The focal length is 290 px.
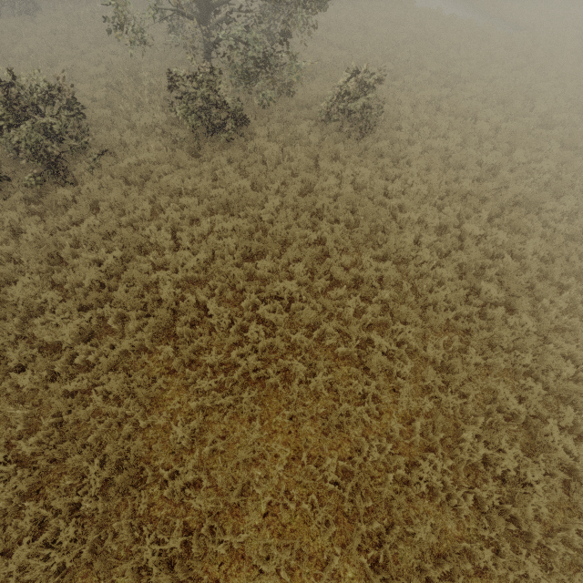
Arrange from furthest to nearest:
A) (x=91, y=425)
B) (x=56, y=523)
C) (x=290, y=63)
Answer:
(x=290, y=63)
(x=91, y=425)
(x=56, y=523)

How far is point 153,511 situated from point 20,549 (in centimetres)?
191

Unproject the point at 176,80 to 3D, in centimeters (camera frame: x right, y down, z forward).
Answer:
(-389, -712, 984)

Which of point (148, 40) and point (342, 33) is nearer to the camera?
point (148, 40)

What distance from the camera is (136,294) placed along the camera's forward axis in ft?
25.3

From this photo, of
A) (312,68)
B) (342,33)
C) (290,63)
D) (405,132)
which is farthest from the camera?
(342,33)

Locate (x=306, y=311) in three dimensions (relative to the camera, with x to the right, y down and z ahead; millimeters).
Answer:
(389, 531, 7551)

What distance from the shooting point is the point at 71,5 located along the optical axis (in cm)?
1995

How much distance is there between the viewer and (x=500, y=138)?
12625 millimetres

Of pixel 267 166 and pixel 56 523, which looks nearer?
pixel 56 523

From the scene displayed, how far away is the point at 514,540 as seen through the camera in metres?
5.39

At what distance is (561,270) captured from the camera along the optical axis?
8.56m

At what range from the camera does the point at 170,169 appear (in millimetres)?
10859

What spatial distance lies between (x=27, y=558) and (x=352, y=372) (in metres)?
6.82

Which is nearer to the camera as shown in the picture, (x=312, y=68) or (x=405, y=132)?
(x=405, y=132)

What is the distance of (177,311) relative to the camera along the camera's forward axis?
779 centimetres

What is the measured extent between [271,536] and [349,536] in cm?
144

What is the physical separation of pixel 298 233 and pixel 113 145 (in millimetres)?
8408

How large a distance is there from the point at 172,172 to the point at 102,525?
10.1m

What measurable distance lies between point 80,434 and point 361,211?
9484mm

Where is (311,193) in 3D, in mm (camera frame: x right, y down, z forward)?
(724, -3459, 10297)

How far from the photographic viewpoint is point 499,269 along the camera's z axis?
871cm

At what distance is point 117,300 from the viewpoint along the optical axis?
294 inches
